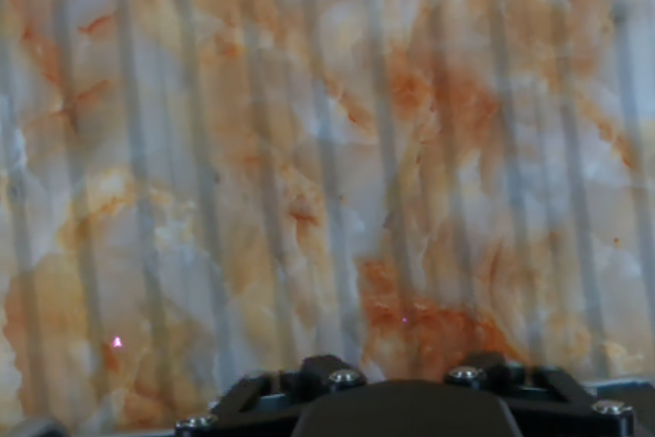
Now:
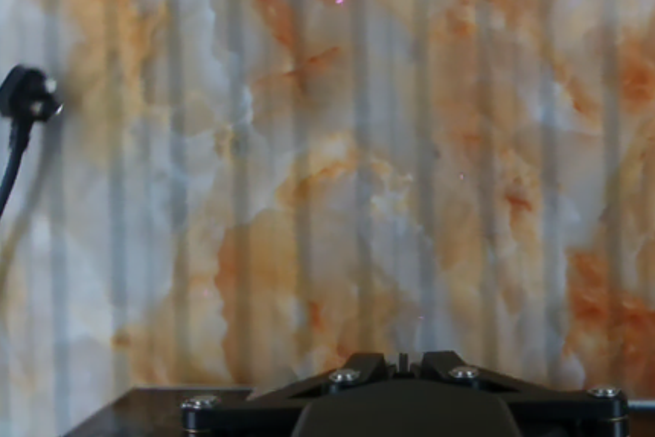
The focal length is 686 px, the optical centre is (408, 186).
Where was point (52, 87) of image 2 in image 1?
out of view
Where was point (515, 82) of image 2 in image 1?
[288, 101]
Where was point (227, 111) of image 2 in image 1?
[0, 158]
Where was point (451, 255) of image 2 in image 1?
[242, 277]
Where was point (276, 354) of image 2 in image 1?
[74, 400]
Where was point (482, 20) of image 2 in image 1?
[250, 41]
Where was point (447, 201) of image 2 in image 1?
[232, 225]
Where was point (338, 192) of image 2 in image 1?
[121, 227]
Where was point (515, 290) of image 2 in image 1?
[309, 305]
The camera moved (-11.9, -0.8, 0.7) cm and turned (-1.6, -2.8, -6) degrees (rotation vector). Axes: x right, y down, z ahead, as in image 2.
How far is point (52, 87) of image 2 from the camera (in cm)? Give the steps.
In image 1: out of view, so can't triangulate
Depth ≈ 43.4 cm
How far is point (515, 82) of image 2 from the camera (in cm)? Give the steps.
In image 1: (288, 101)
Lens distortion: small
Without the rotation = (288, 101) rotated by (1.6, 2.8, 6) degrees = (332, 72)
Parallax in x = 332 − 515 = -183 px
Pixels from centre = 332 − 408 = -76 px
Depth = (focal length × move right − pixels from centre × move ahead) ÷ parallax = (686 × (-11.9) − (-76) × 0.7) ÷ (-183) = (-8163.4 − (-53.2)) ÷ (-183) = -8110.2 ÷ (-183) = 44.3 cm
